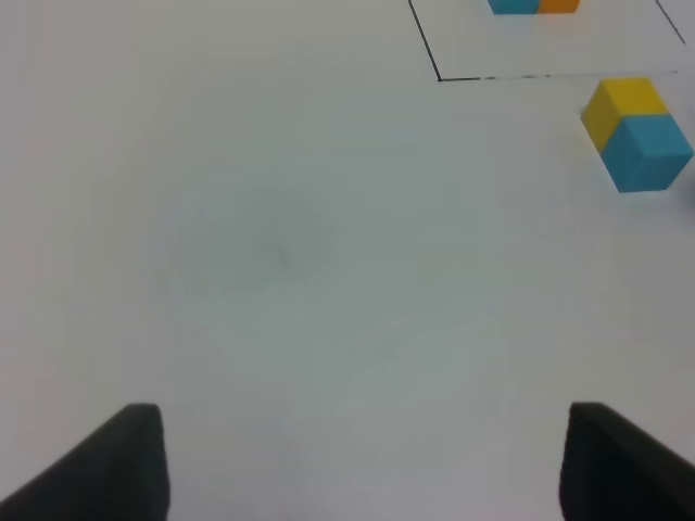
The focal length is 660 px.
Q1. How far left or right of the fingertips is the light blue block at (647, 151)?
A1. Right: 7.8 inches

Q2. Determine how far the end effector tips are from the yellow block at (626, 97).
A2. 17.3 inches

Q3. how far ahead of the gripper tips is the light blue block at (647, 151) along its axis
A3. 13.5 inches

